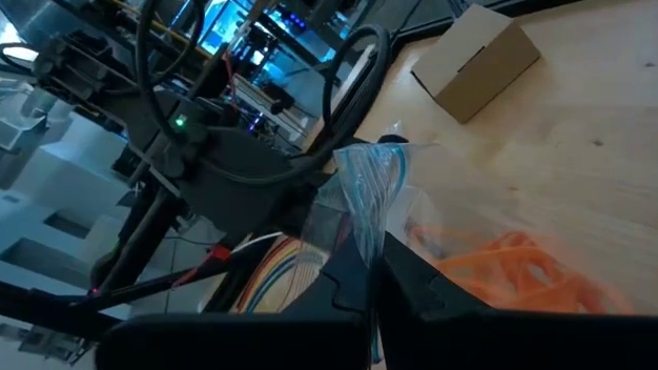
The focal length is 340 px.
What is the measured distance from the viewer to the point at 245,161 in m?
0.225

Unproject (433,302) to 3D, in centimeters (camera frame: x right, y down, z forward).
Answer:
(1.9, 2.1, 6.1)

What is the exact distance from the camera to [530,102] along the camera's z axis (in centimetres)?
32.5

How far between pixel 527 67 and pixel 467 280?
0.234 meters

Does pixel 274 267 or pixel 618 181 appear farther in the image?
pixel 274 267

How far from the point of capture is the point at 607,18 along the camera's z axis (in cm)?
30.6

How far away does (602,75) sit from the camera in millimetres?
278

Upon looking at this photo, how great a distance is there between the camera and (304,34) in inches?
100.61

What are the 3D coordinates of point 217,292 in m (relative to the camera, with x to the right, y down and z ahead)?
(-0.220, 0.212, 0.669)

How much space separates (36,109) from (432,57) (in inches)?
210.16

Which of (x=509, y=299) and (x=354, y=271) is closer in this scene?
(x=354, y=271)

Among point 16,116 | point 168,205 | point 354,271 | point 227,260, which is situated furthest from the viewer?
point 16,116

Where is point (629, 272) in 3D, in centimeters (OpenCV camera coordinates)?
(17.7, 5.2, 19.6)

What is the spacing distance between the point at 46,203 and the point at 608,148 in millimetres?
5886

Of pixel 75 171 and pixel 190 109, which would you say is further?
pixel 75 171

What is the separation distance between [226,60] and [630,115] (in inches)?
34.80

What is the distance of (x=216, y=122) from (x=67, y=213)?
562.1 centimetres

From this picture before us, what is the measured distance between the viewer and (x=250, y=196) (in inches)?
8.72

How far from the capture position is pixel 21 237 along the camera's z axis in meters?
4.350

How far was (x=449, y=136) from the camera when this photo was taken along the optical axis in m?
0.396

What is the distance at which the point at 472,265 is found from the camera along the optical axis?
27.7 cm

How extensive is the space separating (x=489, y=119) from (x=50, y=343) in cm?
574.4

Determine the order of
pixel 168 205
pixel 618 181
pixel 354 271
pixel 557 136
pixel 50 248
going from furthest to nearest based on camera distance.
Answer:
pixel 50 248
pixel 168 205
pixel 557 136
pixel 618 181
pixel 354 271
